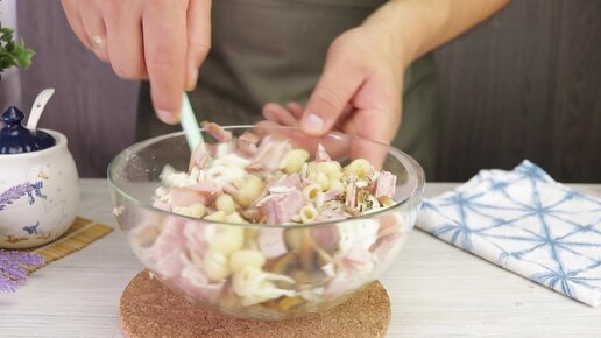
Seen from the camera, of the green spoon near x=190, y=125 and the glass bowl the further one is the green spoon.
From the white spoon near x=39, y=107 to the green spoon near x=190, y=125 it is 130 millimetres.
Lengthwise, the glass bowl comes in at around 200 millimetres.
